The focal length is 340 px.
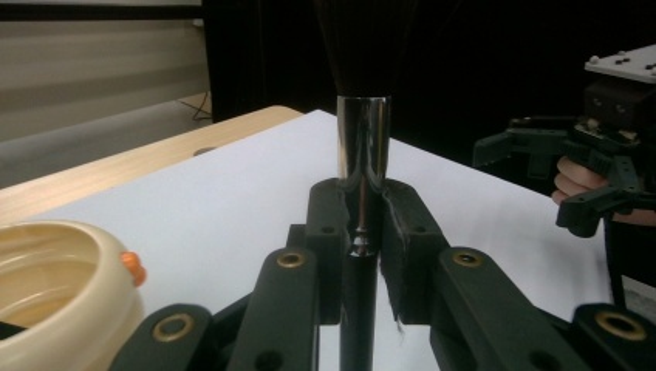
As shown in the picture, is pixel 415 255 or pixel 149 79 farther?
pixel 149 79

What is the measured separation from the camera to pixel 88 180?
410 mm

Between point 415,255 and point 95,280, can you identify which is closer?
point 415,255

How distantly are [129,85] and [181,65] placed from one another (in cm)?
28.4

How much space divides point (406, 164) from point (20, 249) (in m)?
0.454

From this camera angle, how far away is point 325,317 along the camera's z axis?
0.080 meters

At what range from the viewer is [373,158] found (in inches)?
3.43

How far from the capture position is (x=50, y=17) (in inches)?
32.19

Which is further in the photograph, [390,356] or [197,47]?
[197,47]

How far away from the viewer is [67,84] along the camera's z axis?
1241mm

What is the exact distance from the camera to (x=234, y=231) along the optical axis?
1.126 feet

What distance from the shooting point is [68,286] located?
20.9 centimetres

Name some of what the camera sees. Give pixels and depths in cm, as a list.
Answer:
- brush [361, 155]: 8.7 cm

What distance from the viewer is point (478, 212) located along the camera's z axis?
1.440ft

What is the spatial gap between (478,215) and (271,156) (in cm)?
29.3

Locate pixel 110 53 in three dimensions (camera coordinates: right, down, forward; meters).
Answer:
(-0.868, -0.529, 1.332)

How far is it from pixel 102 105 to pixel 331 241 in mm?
1637

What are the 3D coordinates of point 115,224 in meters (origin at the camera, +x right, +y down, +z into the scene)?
(-0.207, 0.039, 0.325)
